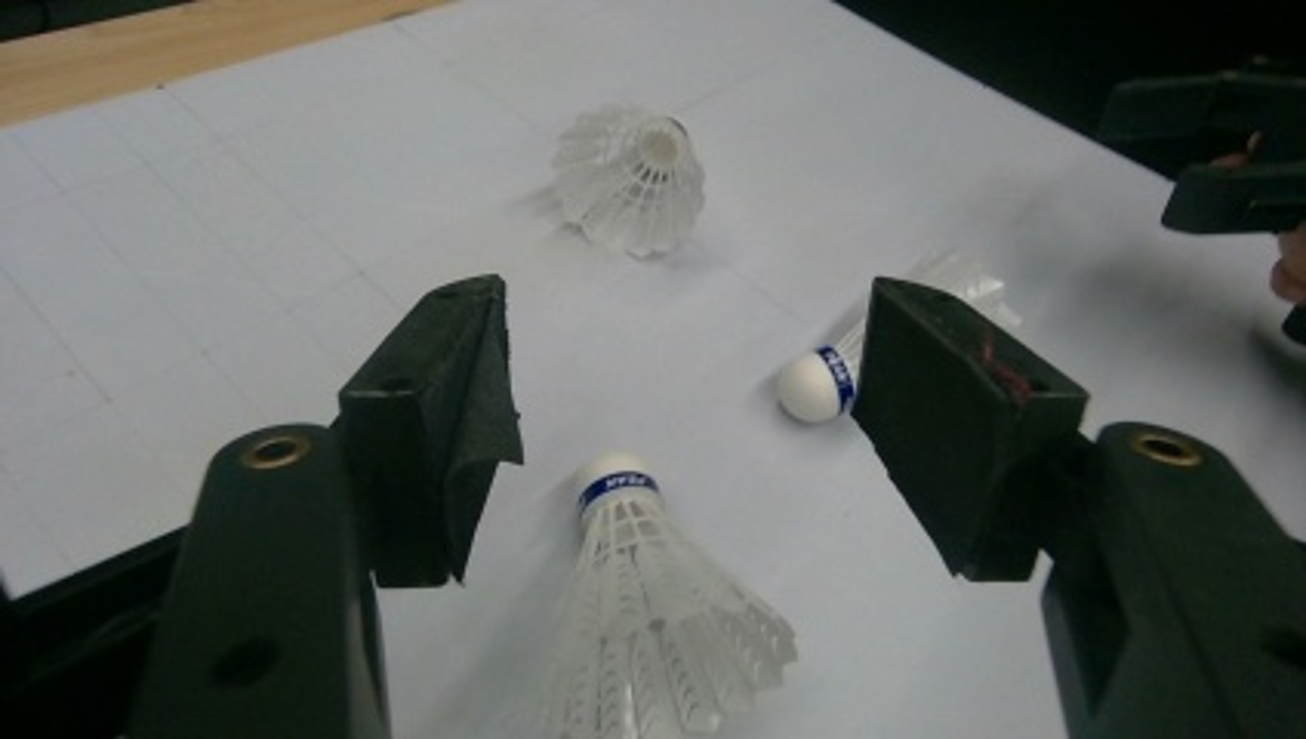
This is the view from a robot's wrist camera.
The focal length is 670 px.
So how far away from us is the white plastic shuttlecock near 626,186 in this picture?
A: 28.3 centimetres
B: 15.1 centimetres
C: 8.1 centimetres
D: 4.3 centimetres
A
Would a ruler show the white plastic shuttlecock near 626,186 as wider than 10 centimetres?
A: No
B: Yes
A
